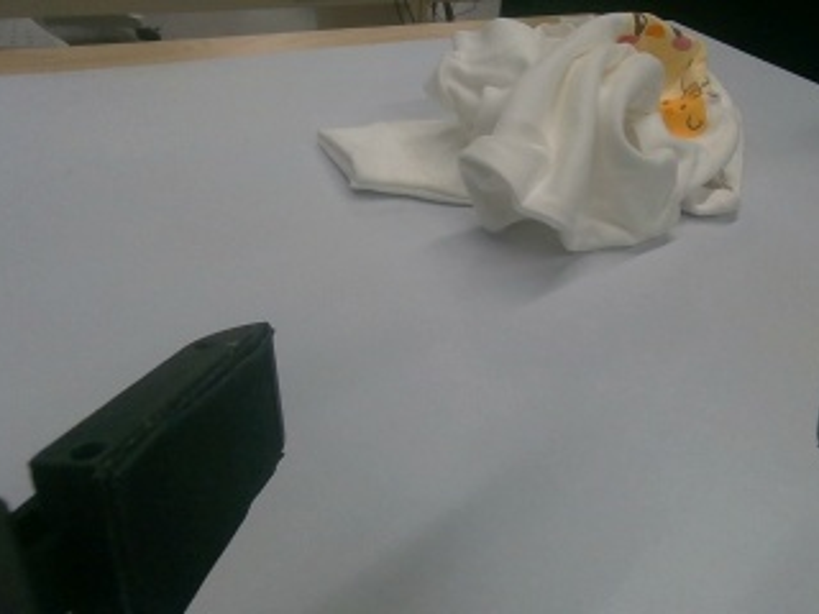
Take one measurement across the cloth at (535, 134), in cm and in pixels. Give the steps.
Real size ≈ 23.2 cm
Edges: (321, 144), (740, 125)
Size in the image = √((740 − 321)² + (144 − 125)²) = 419 px
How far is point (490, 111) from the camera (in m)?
0.262
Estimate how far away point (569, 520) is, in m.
0.153
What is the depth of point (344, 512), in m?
0.145
